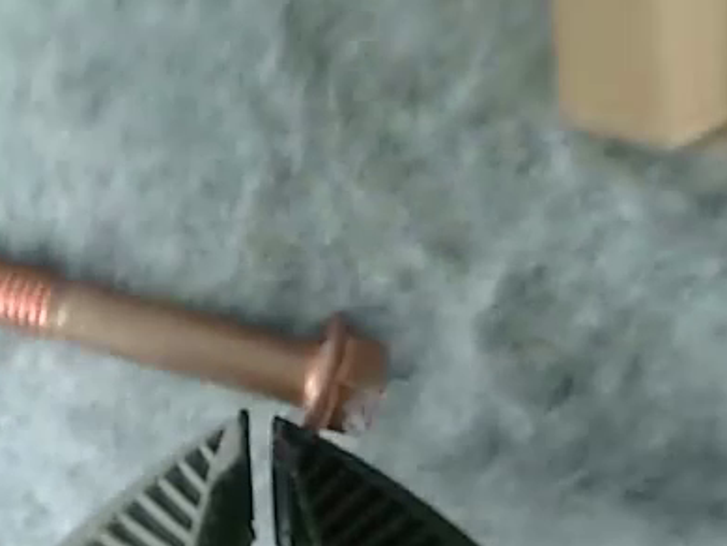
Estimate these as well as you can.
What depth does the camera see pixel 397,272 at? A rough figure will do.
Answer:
about 12 centimeters
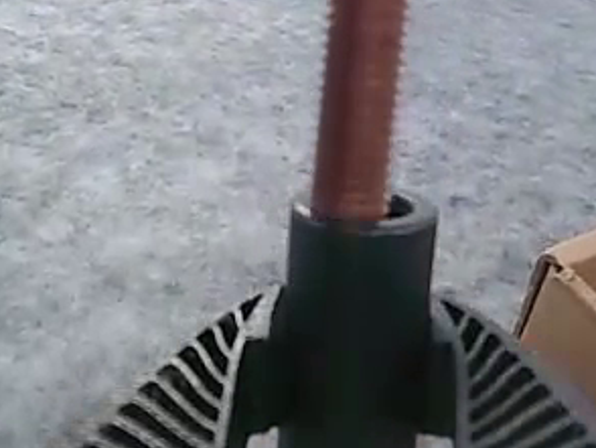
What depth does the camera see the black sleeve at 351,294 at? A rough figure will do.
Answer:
about 11 centimeters
